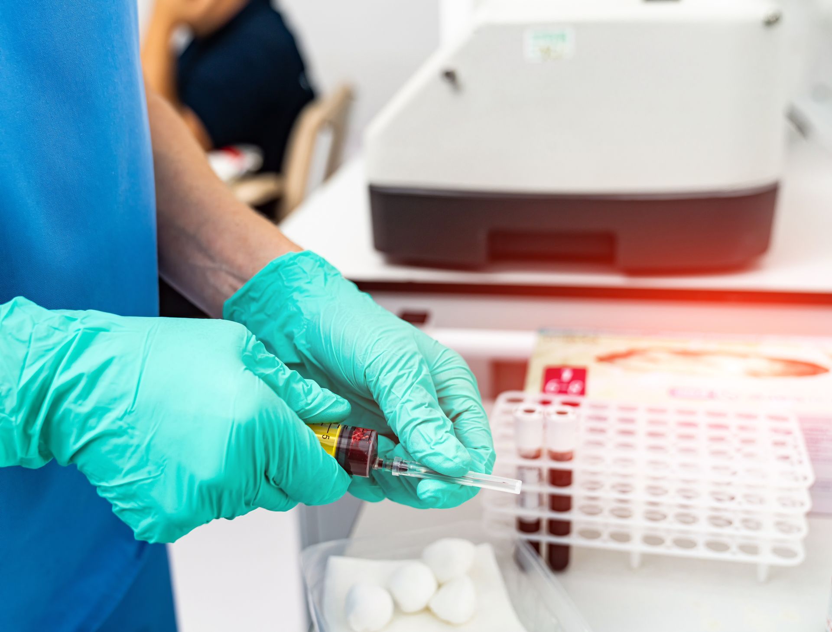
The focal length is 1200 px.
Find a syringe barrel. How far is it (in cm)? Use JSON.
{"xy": [349, 446], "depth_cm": 63.0}
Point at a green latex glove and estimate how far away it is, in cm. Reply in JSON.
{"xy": [374, 374], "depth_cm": 66.3}
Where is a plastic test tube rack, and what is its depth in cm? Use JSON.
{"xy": [659, 481], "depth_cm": 69.4}
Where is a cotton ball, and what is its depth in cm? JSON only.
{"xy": [412, 586], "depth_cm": 66.1}
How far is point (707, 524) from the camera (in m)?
0.703
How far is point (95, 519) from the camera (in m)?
0.730
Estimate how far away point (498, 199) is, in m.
0.890
